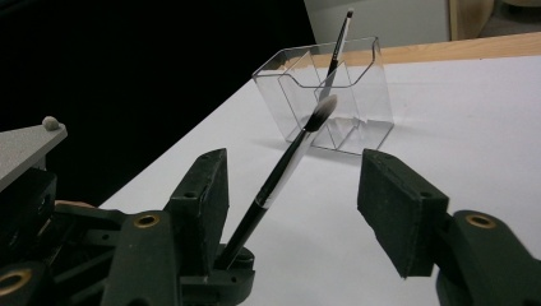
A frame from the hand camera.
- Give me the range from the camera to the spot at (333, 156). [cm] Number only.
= 31.0
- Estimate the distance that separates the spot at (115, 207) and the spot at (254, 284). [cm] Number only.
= 29.9
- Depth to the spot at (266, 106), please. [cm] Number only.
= 47.6
